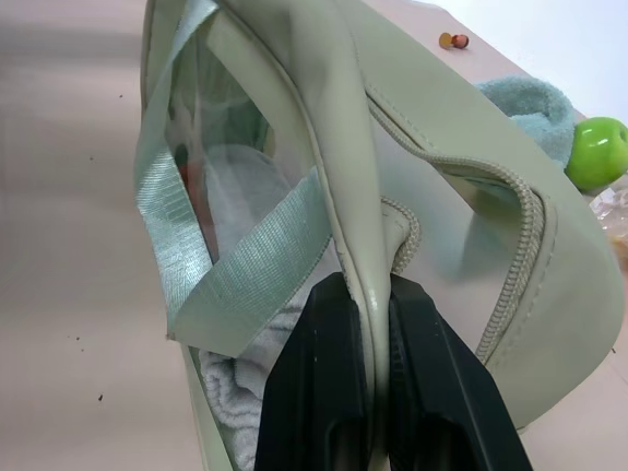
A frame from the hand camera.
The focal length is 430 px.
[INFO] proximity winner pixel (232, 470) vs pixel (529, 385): Pixel (529, 385).
